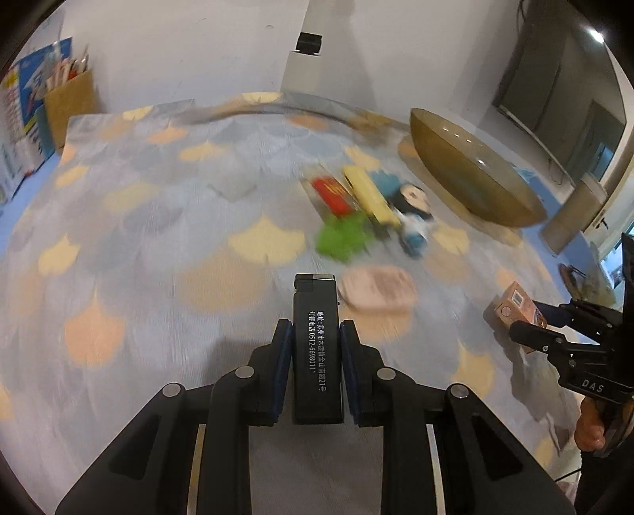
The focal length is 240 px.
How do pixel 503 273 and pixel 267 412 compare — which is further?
pixel 503 273

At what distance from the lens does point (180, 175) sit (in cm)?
19.8

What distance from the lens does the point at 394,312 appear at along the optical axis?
16.1cm

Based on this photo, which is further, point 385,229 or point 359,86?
point 359,86

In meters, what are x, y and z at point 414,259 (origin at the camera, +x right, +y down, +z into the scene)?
(0.086, -0.004, 0.198)

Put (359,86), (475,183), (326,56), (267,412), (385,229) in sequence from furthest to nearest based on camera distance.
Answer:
(359,86) → (326,56) → (475,183) → (385,229) → (267,412)

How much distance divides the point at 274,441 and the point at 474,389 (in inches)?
5.61

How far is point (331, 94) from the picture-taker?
1.140ft

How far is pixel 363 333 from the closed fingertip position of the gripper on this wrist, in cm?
3.6

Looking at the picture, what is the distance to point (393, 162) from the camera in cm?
30.7

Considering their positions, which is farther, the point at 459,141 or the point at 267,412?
the point at 459,141

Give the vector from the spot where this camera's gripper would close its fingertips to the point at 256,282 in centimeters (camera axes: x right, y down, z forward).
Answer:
(-3.7, -2.3, 2.1)

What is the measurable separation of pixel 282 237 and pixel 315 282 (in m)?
0.060

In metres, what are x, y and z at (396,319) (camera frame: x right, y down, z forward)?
(0.056, 0.038, 0.158)

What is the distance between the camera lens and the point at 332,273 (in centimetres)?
17.0

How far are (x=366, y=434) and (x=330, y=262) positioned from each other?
118 mm

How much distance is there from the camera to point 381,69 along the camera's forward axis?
311mm

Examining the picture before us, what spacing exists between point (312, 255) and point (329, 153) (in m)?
0.143

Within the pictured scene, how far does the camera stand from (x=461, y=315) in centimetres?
17.2

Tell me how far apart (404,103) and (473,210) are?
10.30 inches

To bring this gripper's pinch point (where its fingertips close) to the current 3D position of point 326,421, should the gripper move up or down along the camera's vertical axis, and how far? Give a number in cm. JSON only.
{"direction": "down", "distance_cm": 3.3}

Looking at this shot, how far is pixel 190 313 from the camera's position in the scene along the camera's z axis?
128mm

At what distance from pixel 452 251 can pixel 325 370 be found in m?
0.189

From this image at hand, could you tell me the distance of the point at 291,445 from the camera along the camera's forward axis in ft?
0.322

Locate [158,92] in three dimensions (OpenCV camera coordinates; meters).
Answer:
(-0.260, -0.285, 0.266)

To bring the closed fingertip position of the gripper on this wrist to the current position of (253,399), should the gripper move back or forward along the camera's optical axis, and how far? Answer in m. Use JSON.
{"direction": "back", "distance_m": 0.063}

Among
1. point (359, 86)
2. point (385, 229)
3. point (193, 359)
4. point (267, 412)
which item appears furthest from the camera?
point (359, 86)
